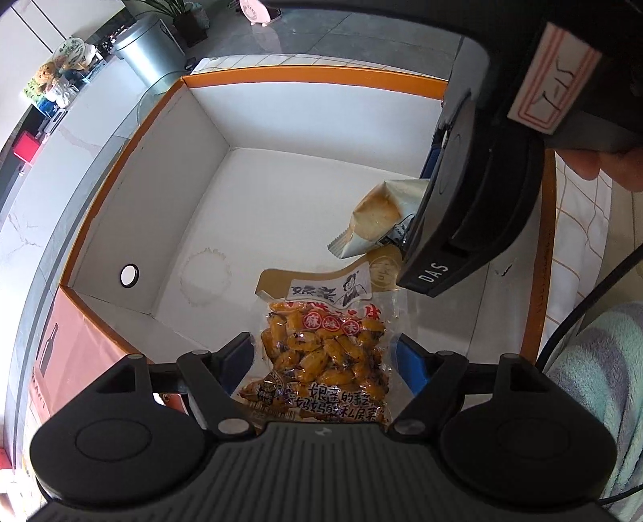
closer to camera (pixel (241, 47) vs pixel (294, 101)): pixel (294, 101)
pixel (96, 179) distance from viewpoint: 1048 mm
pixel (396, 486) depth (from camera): 42 mm
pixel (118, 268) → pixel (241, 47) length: 1389 mm
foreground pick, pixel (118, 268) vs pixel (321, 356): pixel (321, 356)
